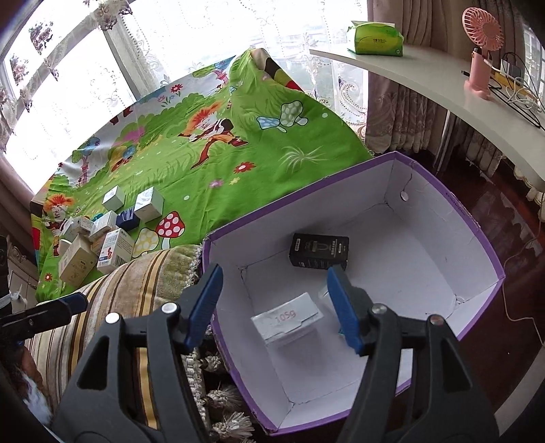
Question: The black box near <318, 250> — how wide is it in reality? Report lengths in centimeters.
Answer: 5.0

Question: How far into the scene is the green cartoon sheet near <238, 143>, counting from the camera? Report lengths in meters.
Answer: 0.381

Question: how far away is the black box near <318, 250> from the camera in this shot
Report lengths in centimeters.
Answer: 28.5

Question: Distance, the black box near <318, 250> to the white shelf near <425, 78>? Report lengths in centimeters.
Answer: 35.9

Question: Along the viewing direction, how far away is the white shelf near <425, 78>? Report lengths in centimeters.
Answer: 24.3

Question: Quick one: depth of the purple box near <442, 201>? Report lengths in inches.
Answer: 8.5

